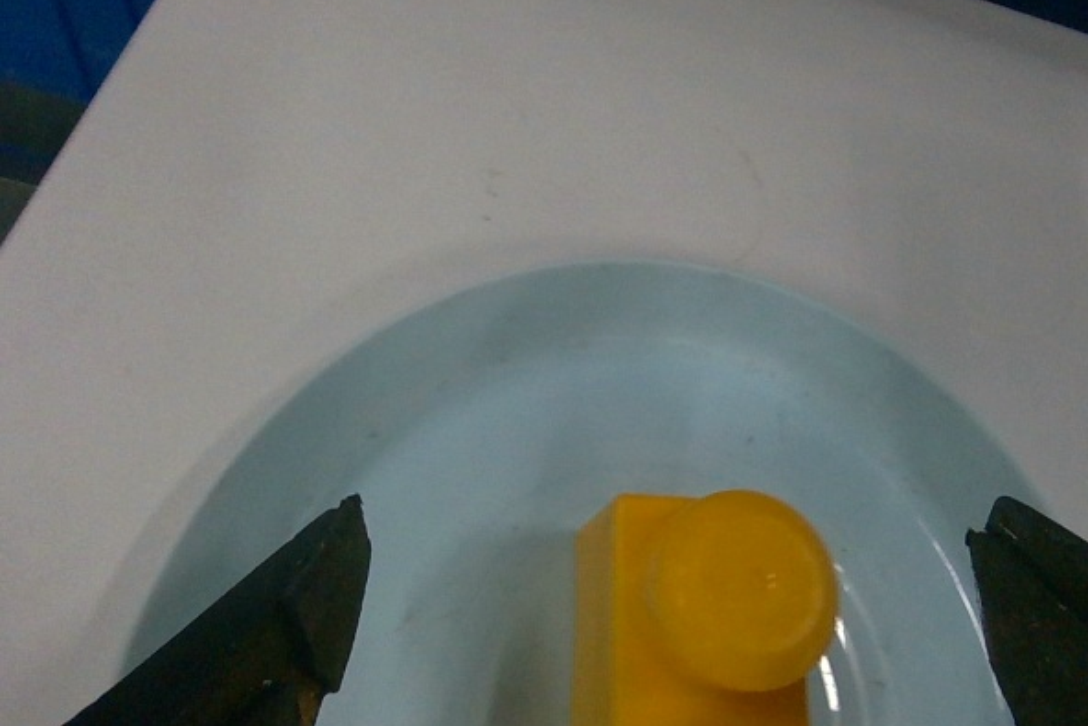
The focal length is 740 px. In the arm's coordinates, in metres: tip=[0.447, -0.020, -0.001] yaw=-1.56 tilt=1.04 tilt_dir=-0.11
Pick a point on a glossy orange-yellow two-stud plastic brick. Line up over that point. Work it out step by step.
Glossy orange-yellow two-stud plastic brick: pixel (708, 638)
Going straight down, the gripper lands at: (669, 535)
Error right in the picture ≈ 0.004 m
Error up in the picture ≈ -0.014 m
Picture right, in the arm's axes = (cos(yaw), sin(yaw)) = (cos(-1.56), sin(-1.56)) = (0.011, -1.000)
Picture up, in the arm's axes = (-sin(yaw), cos(yaw)) = (1.000, 0.011)
Move = error right * picture right + error up * picture up = 0.004 * (0.011, -1.000) + (-0.014) * (1.000, 0.011) = (-0.014, -0.004) m
New position = tip + move = (0.447, -0.020) + (-0.014, -0.004) = (0.433, -0.024) m
Length of the move = sqrt((-0.014)^2 + (-0.004)^2) = 0.015 m
Lined up to begin with (within 0.02 m)? 0.015 < 0.02, so yes
